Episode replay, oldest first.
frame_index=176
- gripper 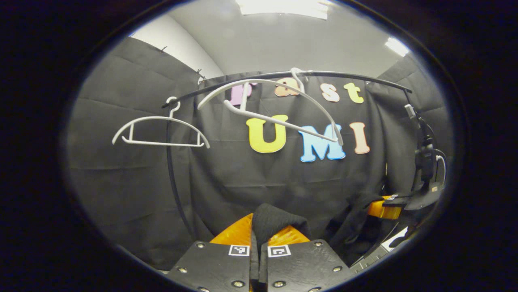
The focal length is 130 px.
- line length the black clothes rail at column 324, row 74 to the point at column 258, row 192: 29.6 in
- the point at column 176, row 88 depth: 33.2 in
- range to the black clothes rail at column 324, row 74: 10.3 in
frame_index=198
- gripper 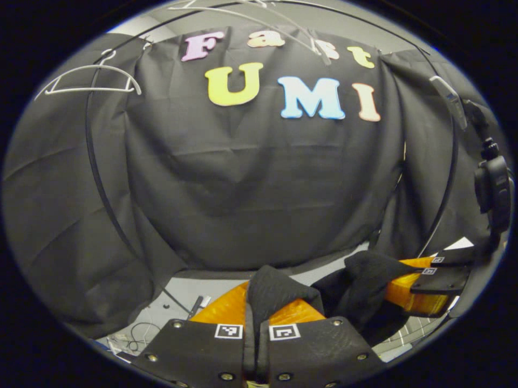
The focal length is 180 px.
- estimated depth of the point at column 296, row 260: 33.6 in
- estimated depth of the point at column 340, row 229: 30.8 in
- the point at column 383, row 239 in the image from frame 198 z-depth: 28.3 in
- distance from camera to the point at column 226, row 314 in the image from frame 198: 2.9 in
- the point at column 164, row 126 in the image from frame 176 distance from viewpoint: 29.8 in
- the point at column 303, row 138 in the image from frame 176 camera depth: 31.5 in
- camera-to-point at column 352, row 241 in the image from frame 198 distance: 30.4 in
